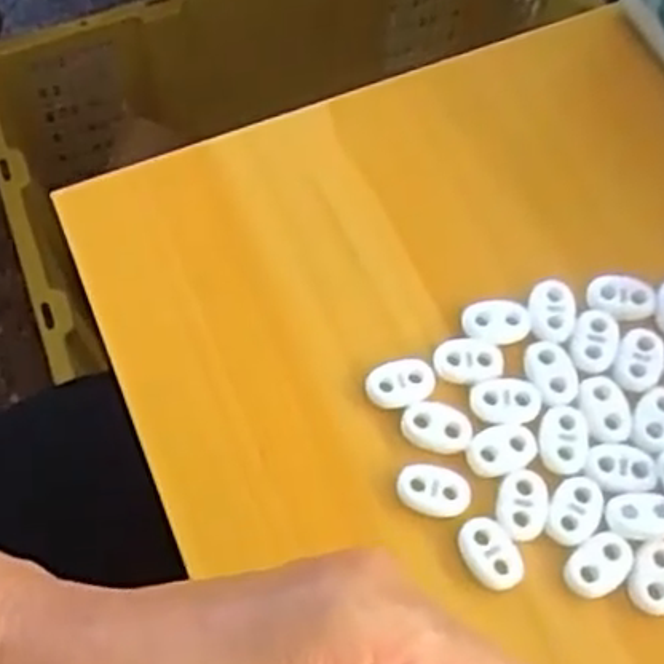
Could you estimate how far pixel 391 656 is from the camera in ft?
0.69

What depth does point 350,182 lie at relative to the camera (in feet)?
1.24

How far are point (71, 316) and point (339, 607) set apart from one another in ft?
1.57

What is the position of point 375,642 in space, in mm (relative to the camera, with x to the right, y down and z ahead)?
(8, 63, 212)

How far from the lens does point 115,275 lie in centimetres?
36.2

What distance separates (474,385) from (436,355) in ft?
0.05

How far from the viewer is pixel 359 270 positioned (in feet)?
1.17

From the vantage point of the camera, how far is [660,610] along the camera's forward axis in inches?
12.70

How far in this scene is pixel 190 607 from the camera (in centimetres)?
22.4

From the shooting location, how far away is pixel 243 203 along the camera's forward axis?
0.37m

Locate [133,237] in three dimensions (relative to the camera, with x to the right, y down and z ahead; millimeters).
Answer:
(-73, -35, 364)

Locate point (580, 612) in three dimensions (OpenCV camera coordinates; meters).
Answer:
(0.074, 0.085, 0.324)

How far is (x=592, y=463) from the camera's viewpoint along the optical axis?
338 mm

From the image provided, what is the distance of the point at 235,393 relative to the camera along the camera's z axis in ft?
1.15
